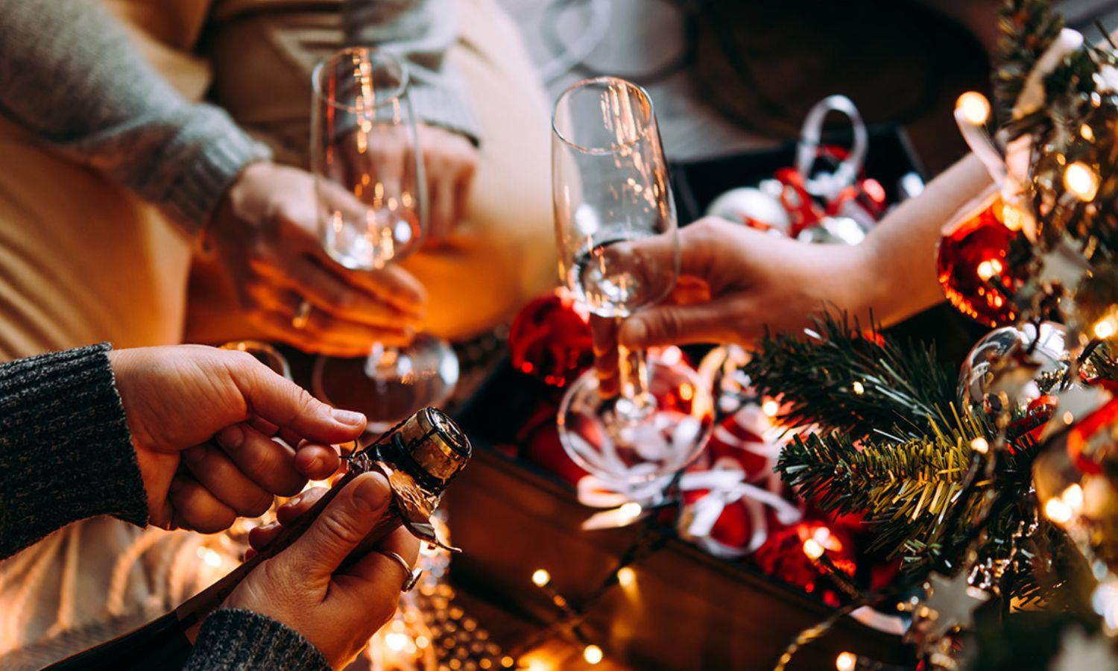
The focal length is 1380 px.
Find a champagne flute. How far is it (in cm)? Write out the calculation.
Location: (621, 285)
Opposite edges: (598, 77), (645, 496)
Span in the image = sqrt((645 - 598)**2 + (496 - 77)**2) = 422 px
Real span ~ 21.5 cm
Distance from the camera = focal length * real span / span in the image = 1380 * 21.5 / 422 = 70.3 cm
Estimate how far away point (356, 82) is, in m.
0.80
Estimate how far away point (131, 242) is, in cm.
90.5
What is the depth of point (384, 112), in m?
0.78
